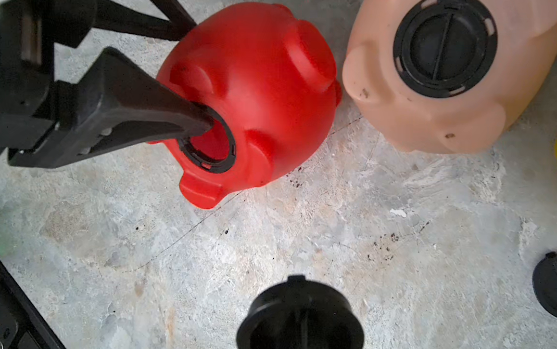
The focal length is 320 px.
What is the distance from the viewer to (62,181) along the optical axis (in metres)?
0.348

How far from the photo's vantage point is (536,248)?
0.207 m

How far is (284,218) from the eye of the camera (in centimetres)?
26.3

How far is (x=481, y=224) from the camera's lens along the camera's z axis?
0.218 m

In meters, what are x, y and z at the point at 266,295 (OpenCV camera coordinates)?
(-0.003, 0.031, 0.094)

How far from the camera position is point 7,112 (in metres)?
0.126

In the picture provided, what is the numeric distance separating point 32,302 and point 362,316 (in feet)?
1.113

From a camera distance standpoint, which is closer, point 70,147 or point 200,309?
point 70,147

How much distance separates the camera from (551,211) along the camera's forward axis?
0.669 ft

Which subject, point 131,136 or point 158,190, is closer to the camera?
point 131,136

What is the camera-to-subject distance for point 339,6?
9.93 inches

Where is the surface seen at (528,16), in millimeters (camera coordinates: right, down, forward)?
(102, -60, 123)

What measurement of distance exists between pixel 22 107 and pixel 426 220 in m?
0.234

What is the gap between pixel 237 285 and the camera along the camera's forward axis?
10.85 inches

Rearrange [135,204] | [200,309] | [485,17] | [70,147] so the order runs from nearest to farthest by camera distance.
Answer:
[485,17], [70,147], [200,309], [135,204]

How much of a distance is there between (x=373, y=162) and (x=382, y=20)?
0.365ft

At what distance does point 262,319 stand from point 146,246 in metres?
0.247

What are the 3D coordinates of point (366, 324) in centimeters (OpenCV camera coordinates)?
(6.5, 10.0, 24.2)

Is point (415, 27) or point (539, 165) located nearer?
point (415, 27)

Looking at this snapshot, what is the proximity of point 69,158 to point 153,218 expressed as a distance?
0.154 meters

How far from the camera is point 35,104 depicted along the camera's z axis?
4.96 inches

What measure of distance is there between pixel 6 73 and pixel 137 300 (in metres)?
0.245

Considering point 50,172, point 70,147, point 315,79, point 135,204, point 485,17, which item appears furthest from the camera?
point 50,172
